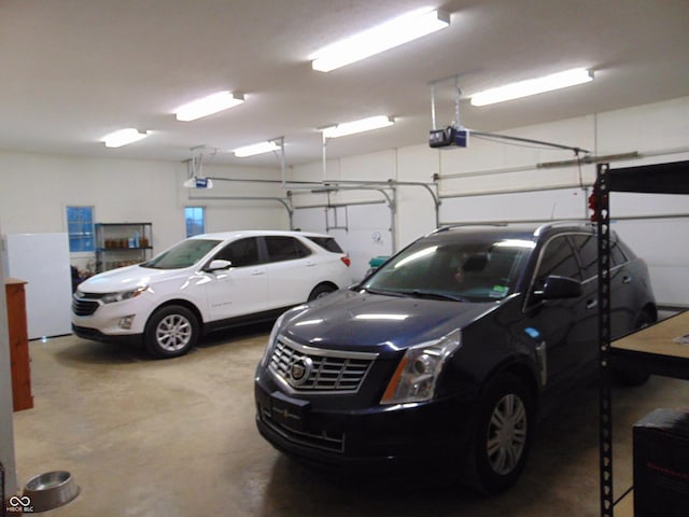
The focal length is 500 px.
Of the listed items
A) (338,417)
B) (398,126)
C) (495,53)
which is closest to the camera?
(338,417)

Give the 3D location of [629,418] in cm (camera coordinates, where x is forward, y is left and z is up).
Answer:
(376, -214, -120)

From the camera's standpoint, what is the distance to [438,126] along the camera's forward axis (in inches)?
296

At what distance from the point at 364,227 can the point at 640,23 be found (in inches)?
273

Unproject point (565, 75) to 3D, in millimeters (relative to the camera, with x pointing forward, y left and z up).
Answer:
(5055, -2238, 1846)

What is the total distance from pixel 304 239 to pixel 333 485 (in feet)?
16.4

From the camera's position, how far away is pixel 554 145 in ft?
22.6

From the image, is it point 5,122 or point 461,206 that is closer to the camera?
point 5,122

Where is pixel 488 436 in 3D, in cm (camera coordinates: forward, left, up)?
(258, -74, -92)

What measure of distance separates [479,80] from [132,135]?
509cm

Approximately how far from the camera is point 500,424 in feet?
8.78

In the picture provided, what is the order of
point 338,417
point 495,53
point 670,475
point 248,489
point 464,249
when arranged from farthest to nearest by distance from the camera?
point 495,53
point 464,249
point 248,489
point 338,417
point 670,475

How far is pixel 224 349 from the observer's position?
6391 millimetres

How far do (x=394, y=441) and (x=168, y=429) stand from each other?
228cm

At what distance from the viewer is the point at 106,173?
9.56 meters

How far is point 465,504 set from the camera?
2656mm

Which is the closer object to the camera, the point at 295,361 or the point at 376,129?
the point at 295,361

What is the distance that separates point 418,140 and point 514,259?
599 cm

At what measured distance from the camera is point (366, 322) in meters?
2.85

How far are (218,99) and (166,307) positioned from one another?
2.52m

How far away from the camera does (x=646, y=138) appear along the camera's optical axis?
6.52 m

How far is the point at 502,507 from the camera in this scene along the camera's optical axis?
2619 millimetres

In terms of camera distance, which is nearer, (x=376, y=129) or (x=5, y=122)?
(x=5, y=122)
